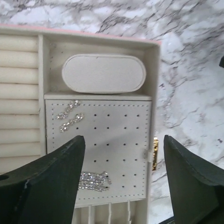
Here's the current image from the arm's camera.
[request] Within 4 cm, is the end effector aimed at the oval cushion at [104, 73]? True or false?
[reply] true
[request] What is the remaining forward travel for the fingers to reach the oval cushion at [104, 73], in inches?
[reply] Around 2.2 in forward.
